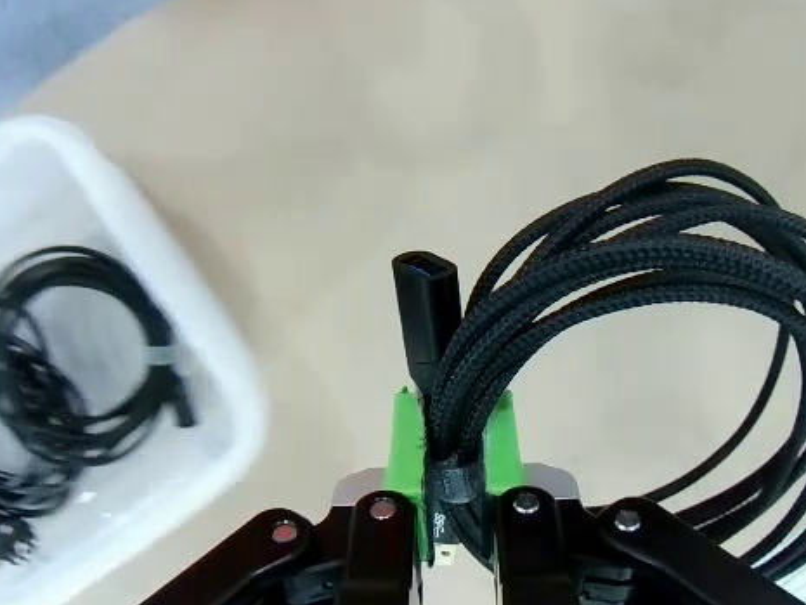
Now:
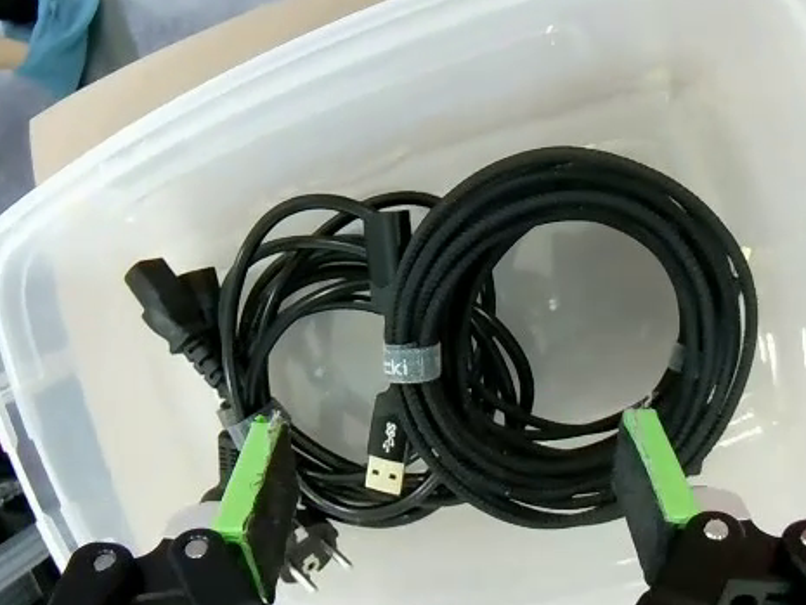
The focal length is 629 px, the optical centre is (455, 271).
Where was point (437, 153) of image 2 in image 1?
out of view
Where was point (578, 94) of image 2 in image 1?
[54, 210]
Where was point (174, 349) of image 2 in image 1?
out of view
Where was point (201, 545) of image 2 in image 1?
on the gripper
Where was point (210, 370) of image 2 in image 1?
out of view
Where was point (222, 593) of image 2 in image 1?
on the gripper
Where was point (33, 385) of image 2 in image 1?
out of view
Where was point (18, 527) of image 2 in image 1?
out of view
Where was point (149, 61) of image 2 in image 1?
out of view
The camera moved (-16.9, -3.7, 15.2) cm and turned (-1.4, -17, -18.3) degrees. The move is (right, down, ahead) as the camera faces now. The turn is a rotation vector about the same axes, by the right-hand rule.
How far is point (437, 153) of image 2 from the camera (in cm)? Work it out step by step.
In image 1: out of view, so can't triangulate
Depth by eye ≈ 26.2 cm
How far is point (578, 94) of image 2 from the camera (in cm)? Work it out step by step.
In image 1: (54, 210)
Lens distortion: too large to triangulate
Depth by eye ≈ 24.5 cm
